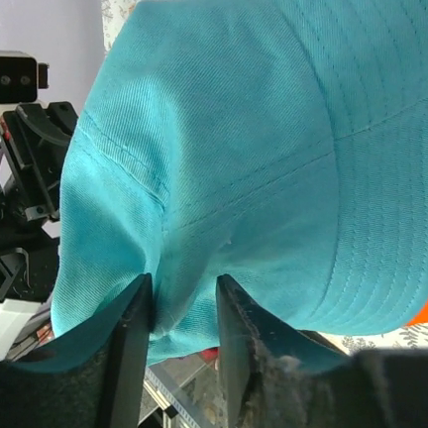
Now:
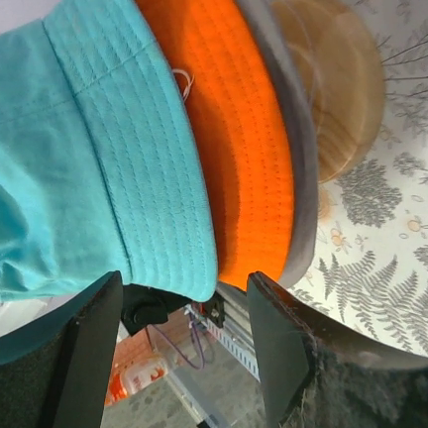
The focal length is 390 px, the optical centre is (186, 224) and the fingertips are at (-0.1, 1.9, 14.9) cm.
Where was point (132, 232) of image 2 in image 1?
[337, 292]
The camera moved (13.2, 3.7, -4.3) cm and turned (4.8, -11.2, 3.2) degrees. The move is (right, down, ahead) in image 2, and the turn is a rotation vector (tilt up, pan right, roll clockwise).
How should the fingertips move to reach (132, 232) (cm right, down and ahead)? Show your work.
In image 1: (337, 292)
Lens distortion: small
Corrected for the turn = (337, 292) rotated by (-4.8, 11.2, -3.2) degrees = (442, 324)
Shift in x = 442 - 132 = 310 px
Pixels from centre = 442 - 186 = 256 px
Depth = (focal length × move right - pixels from centre × move ahead) / shift = (390 × 13.2 - 256 × (-4.3)) / 310 = (5148 - (-1100.8)) / 310 = 6248.8 / 310 = 20.2 cm
Right of the camera = (x - centre x) × depth / focal length = (132 - 186) × 20.2 / 390 = -2.8 cm
Down from the camera = (y - centre y) × depth / focal length = (232 - 224) × 20.2 / 390 = 0.4 cm
From the fingertips = (right, down, depth) - fingertips = (-2.8, 0.4, 20.2) - (-0.1, 1.9, 14.9) = (-2.7, -1.5, 5.3) cm
Between the fingers? no
